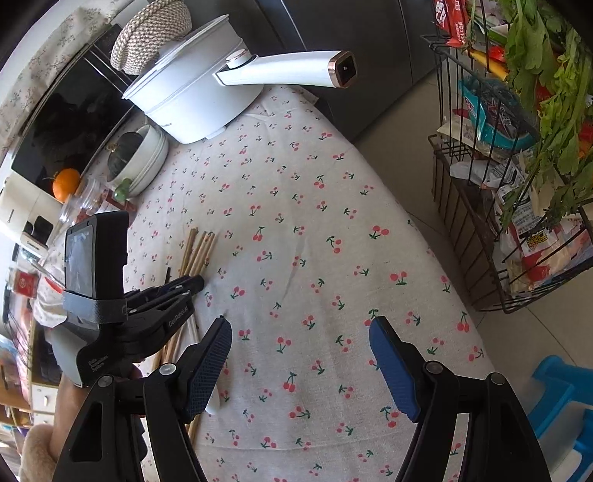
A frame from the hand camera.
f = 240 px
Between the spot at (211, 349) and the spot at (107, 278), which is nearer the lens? The spot at (211, 349)
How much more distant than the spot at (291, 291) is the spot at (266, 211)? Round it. 0.05 m
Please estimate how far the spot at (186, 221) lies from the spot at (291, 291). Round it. 0.20 m
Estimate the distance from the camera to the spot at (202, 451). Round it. 0.17 m
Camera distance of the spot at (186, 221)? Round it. 0.32 m
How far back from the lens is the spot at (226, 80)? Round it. 0.28 m
